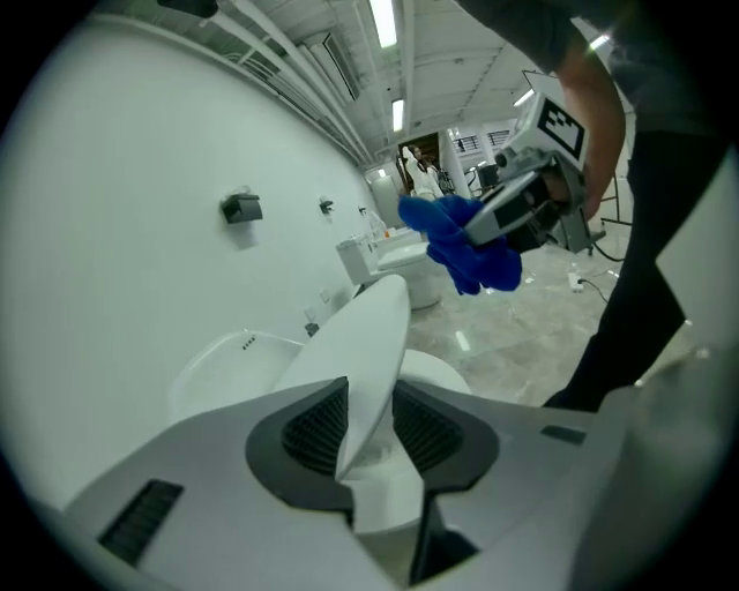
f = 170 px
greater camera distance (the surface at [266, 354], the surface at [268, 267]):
The surface at [268, 267]
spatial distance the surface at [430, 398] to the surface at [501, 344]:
34.2 inches
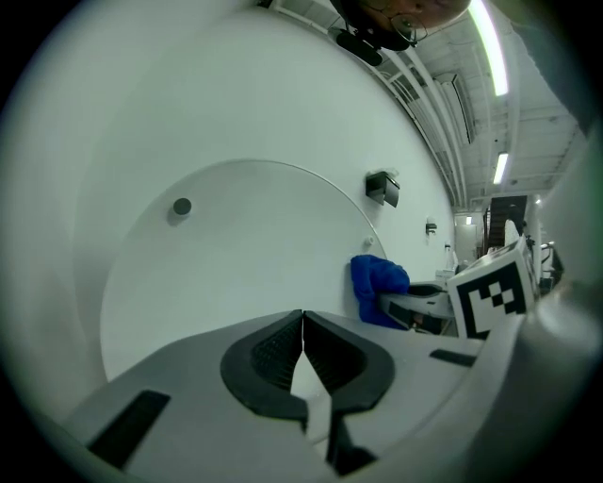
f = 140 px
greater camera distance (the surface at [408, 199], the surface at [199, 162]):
The surface at [408, 199]
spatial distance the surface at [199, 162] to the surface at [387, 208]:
34.7 inches
